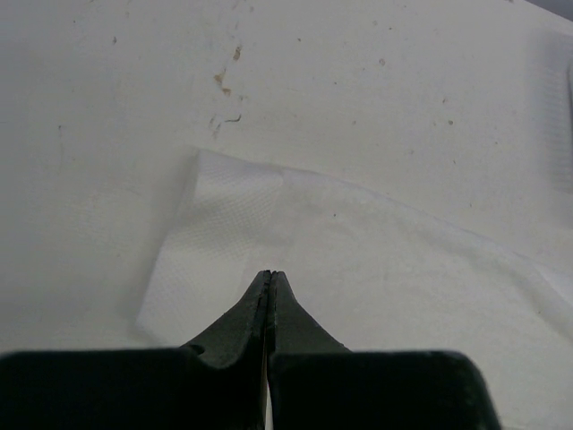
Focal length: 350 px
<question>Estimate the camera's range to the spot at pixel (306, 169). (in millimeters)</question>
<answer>Close to 344 mm.</answer>
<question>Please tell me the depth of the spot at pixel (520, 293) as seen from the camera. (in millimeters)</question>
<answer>411 mm, roughly.</answer>
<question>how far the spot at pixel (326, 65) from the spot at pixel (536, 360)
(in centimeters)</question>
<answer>Estimated: 42 cm.</answer>
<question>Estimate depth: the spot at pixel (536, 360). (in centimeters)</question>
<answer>Looks like 41 cm.</answer>
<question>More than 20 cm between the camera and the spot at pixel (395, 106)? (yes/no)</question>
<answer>yes</answer>
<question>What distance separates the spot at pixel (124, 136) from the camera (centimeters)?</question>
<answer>Somewhere near 29 cm.</answer>
